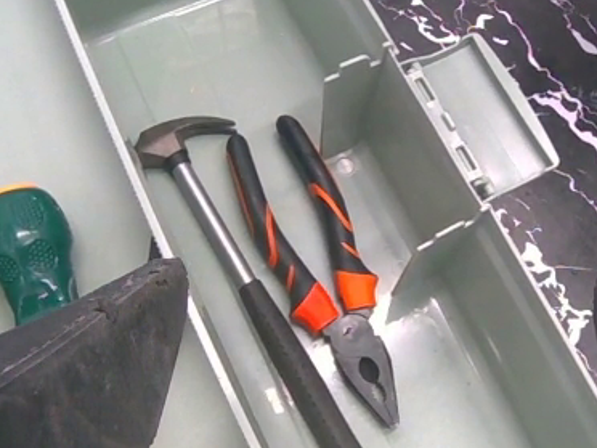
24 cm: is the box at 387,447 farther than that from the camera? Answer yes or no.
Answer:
Yes.
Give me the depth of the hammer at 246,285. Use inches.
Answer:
16.3 in.
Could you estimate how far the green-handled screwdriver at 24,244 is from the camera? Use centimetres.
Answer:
28.3 cm.
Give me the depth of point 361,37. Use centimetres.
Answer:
37.8 cm.
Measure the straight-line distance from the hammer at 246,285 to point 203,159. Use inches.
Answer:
3.6 in.
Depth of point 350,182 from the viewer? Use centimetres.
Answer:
44.5 cm.
